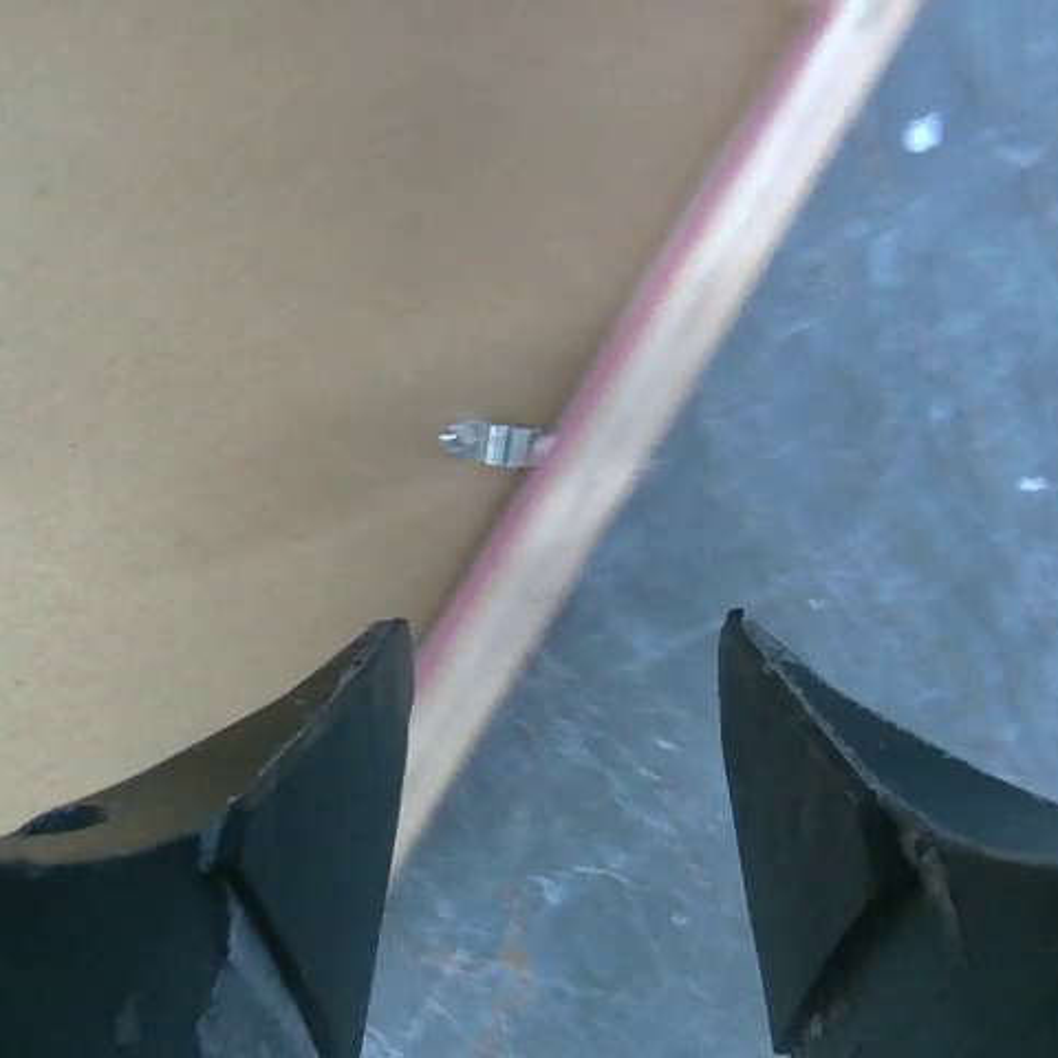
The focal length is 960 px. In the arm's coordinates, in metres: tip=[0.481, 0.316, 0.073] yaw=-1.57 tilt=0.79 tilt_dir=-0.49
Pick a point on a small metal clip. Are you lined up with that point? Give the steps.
Small metal clip: pixel (486, 441)
Going straight down, the gripper lands at: (465, 572)
Error right in the picture ≈ 0.004 m
Error up in the picture ≈ 0.026 m
Picture right, in the arm's axes = (cos(yaw), sin(yaw)) = (cos(-1.57), sin(-1.57)) = (0.001, -1.000)
Picture up, in the arm's axes = (-sin(yaw), cos(yaw)) = (1.000, 0.001)
Move = error right × picture right + error up × picture up = 0.004 × (0.001, -1.000) + 0.026 × (1.000, 0.001) = (0.026, -0.004) m
Target = tip + move = (0.481, 0.316) + (0.026, -0.004) = (0.507, 0.312) m
Length of the move = √(0.026² + (-0.004)²) = 0.026 m
Lined up (within 0.02 m)? 0.026 ≥ 0.02, so no
